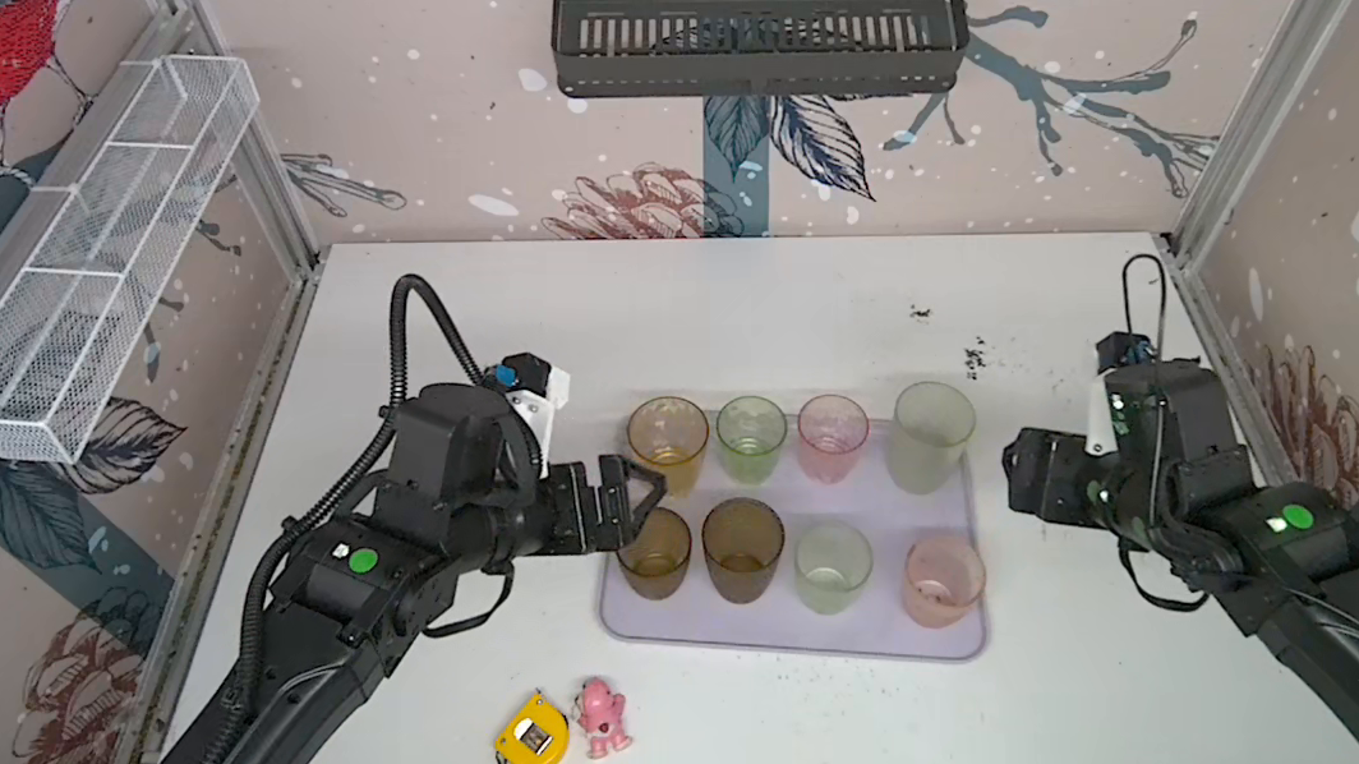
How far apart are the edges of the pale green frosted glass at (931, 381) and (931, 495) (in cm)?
13.8
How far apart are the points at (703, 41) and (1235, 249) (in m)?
0.75
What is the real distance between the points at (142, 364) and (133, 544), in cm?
18.0
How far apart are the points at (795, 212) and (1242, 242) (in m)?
0.57
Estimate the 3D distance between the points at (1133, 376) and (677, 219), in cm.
73.0
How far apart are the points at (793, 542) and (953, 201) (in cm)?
55.3
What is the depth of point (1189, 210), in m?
1.22
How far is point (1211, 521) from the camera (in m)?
0.53
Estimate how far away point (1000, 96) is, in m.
1.11
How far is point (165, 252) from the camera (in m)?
0.80
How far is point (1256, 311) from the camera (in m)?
1.12
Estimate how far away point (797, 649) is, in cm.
88.7
